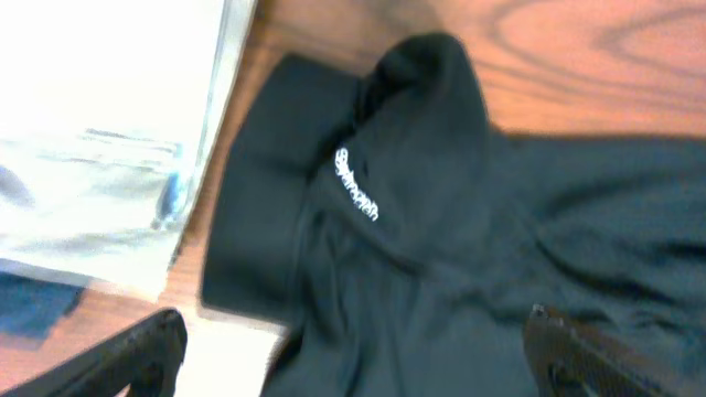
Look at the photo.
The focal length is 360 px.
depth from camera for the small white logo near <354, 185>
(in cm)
25.8 centimetres.

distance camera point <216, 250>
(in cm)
25.6 centimetres.

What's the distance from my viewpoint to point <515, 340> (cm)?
29.0 centimetres.

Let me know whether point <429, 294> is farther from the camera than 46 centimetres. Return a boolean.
False

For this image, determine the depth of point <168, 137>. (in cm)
19.0 centimetres.

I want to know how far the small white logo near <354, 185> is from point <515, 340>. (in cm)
18.4 centimetres.

